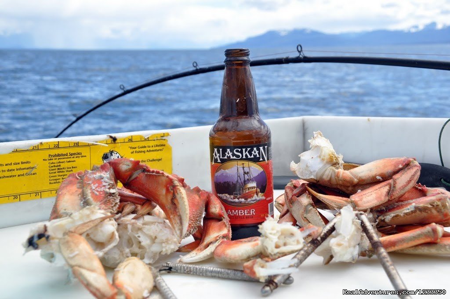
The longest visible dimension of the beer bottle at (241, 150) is 0.206 metres.
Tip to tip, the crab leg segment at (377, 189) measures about 0.100 metres.
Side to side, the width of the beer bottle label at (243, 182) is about 0.065 metres.
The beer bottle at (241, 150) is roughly 0.065 metres across.
